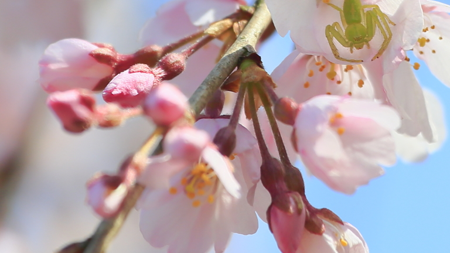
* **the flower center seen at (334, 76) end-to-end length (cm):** 1
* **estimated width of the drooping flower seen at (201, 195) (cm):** 2
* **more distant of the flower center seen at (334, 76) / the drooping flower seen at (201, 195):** flower center
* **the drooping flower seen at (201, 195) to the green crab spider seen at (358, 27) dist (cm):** 4
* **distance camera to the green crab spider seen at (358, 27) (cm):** 14
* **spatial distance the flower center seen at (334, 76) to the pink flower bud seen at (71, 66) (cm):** 5
